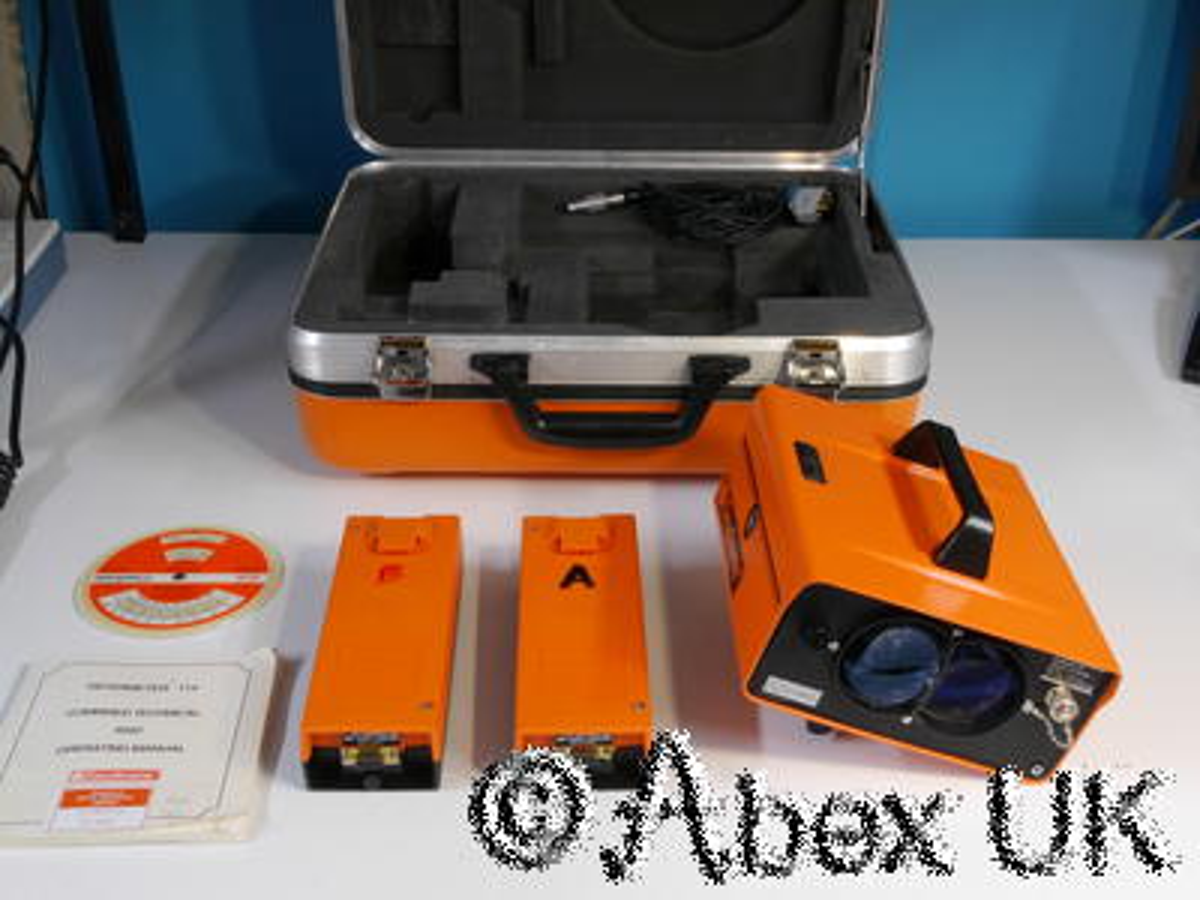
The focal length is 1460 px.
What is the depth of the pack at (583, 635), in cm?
92.6
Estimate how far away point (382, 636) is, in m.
0.854
